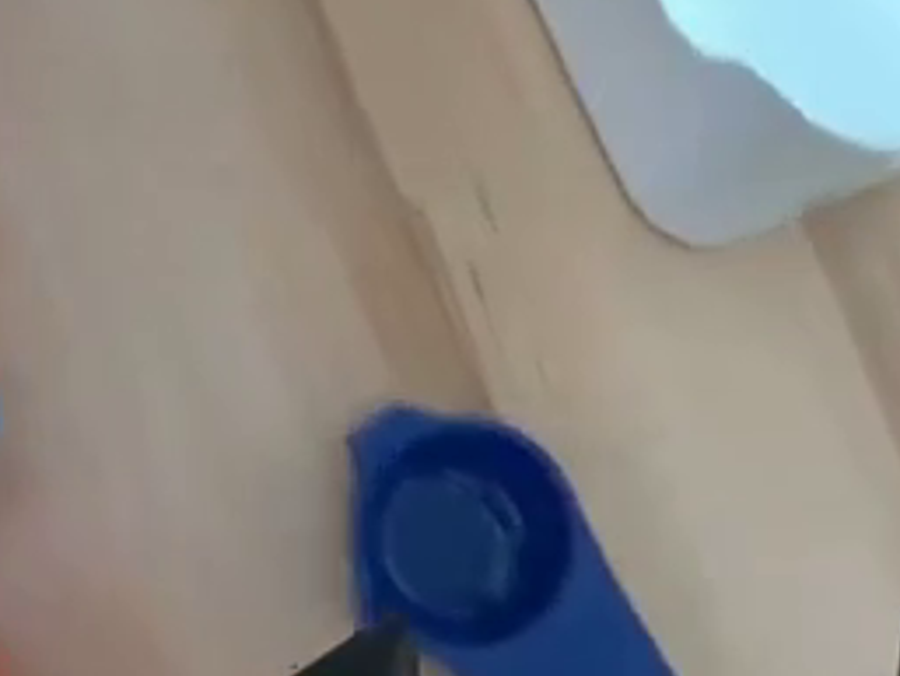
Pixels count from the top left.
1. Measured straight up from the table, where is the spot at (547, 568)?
It's 18 mm up.
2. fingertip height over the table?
The tips are 172 mm up.
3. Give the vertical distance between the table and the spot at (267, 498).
Its height is 0 mm.
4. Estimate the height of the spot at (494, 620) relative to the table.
It's 16 mm up.
